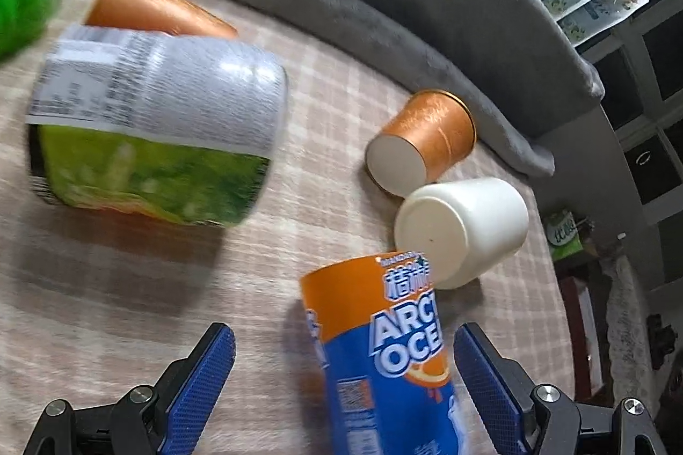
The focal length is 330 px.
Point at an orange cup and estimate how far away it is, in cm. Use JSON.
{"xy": [427, 139], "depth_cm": 22.0}
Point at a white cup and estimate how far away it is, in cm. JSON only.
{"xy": [464, 230], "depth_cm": 18.8}
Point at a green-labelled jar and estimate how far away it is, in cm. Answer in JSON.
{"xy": [158, 129], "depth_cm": 9.2}
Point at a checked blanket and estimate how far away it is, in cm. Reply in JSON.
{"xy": [83, 268], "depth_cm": 11.5}
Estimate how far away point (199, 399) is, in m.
0.084
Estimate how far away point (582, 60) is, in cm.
34.3
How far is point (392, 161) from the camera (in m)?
0.231
